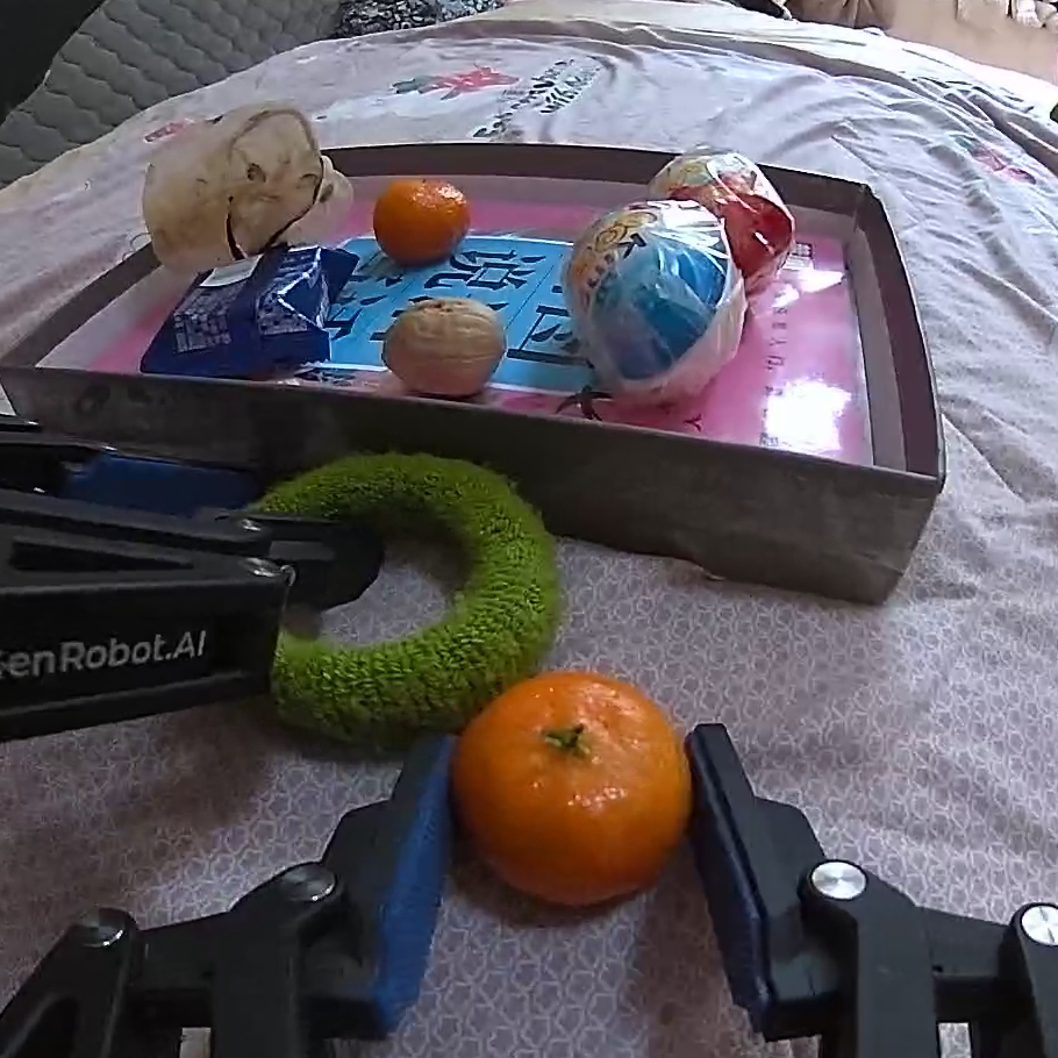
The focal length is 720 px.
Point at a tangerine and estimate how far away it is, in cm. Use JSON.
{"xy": [572, 779], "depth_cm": 9.8}
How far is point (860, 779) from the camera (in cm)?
12.3
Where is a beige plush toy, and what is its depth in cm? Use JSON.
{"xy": [243, 181], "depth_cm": 21.6}
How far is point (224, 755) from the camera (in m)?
0.122
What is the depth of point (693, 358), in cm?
16.8
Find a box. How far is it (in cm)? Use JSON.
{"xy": [817, 501], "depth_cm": 14.2}
